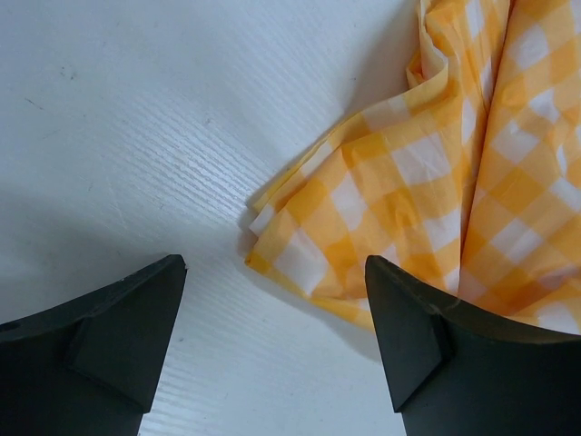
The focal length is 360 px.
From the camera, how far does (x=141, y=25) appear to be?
0.131 metres

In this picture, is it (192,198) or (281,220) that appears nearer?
(192,198)

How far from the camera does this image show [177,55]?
0.461 feet

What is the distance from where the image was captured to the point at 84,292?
13.2 centimetres

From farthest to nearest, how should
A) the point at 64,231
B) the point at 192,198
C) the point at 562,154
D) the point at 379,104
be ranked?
1. the point at 562,154
2. the point at 379,104
3. the point at 192,198
4. the point at 64,231

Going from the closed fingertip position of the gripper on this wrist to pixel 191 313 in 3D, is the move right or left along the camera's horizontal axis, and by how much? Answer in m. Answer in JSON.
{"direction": "left", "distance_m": 0.039}

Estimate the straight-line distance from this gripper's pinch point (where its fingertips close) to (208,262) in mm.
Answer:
33

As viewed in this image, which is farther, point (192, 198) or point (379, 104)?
point (379, 104)

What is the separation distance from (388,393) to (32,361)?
9.65 inches

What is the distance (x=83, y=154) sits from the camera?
4.95 inches

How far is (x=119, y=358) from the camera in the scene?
92 mm

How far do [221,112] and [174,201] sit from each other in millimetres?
43

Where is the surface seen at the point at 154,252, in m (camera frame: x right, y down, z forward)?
(-0.056, 0.012, 0.144)

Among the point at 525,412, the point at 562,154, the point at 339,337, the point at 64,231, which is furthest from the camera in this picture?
the point at 562,154

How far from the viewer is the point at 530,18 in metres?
0.260

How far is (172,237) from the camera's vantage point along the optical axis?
147mm

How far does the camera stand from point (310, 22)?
6.77 inches

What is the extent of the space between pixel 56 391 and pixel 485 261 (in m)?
0.273

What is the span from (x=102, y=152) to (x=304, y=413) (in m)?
0.176

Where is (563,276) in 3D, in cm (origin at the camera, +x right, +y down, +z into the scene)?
(19.2, 3.8, 24.9)

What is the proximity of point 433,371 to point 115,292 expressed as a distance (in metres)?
0.085

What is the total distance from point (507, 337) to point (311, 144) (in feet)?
0.447

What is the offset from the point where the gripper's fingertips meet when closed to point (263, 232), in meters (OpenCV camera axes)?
(-0.008, -0.012, 0.020)

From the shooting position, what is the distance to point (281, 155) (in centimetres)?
17.1

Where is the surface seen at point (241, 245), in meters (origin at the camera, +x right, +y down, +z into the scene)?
(-0.024, 0.011, 0.167)

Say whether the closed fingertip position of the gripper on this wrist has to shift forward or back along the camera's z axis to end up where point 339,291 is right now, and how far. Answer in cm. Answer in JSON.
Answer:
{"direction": "forward", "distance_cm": 5.0}

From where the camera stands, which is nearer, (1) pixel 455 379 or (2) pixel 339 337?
(1) pixel 455 379
